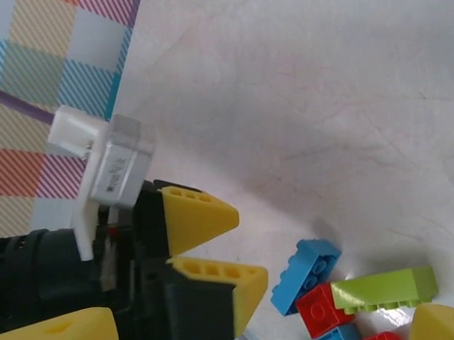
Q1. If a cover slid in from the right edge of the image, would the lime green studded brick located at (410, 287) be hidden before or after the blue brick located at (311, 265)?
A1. Before

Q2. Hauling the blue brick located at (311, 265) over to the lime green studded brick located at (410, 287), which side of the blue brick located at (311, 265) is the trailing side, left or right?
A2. Left

